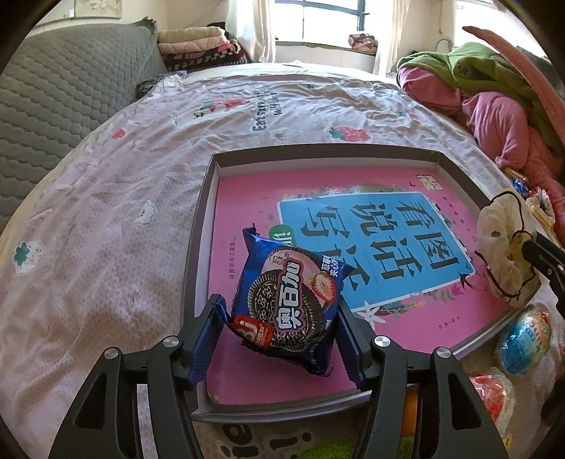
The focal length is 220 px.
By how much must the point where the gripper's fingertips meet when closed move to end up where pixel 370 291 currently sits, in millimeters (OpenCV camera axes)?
(62, -1, 7)

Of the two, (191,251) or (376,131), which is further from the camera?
(376,131)

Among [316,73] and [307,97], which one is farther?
[316,73]

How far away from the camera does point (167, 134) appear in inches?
11.78

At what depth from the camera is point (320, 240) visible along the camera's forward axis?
0.169 metres

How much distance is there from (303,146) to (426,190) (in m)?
0.154

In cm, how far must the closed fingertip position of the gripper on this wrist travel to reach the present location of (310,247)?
5.2

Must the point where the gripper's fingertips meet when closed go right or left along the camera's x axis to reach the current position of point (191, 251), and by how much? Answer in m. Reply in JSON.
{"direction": "left", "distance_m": 0.055}

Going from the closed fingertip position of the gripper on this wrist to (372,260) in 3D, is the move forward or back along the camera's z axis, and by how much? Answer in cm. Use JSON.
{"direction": "forward", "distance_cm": 2.3}

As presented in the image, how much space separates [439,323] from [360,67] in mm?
3092

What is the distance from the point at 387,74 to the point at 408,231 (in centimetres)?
290.5

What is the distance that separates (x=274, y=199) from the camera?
0.660 ft

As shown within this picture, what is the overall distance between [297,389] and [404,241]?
5.55 inches

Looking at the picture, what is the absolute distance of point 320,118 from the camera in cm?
34.0

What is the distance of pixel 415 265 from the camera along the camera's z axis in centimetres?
14.8

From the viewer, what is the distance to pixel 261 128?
1.016 ft

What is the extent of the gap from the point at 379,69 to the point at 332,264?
3.052m

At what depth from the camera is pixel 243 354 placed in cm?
11.3

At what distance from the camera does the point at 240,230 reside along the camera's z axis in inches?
7.00

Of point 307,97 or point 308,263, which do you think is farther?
point 307,97

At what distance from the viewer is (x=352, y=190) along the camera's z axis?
0.207 metres

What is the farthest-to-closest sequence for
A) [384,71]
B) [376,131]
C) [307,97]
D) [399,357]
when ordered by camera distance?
1. [384,71]
2. [307,97]
3. [376,131]
4. [399,357]

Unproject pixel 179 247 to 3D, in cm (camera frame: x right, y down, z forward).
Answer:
(-8.2, 0.4, 16.7)

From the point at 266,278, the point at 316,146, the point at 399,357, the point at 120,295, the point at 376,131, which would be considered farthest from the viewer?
the point at 376,131

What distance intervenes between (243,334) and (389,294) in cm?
10.3

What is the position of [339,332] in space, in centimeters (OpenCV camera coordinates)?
(2.8, 4.2, 9.3)

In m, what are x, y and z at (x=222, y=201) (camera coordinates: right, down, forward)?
(-0.054, -0.039, 0.200)
